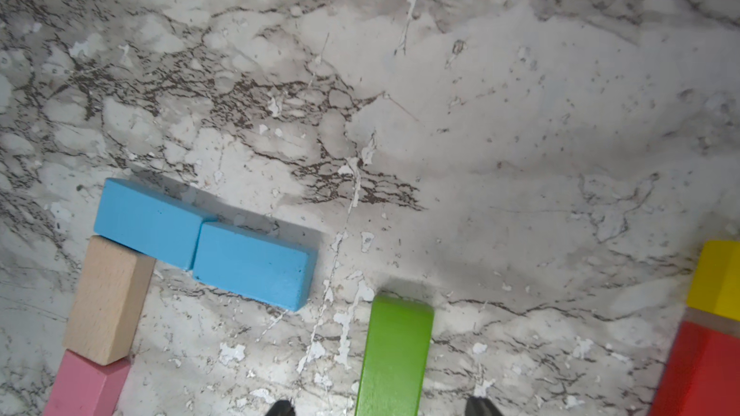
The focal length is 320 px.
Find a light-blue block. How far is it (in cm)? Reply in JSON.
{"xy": [262, 267], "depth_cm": 15.9}
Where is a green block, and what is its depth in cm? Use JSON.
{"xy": [401, 320], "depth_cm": 15.1}
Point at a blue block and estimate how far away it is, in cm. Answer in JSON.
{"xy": [154, 223], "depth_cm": 16.6}
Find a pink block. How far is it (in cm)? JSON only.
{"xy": [87, 384], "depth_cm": 17.3}
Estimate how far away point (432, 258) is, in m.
0.162
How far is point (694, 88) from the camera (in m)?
0.146
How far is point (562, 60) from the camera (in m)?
0.152
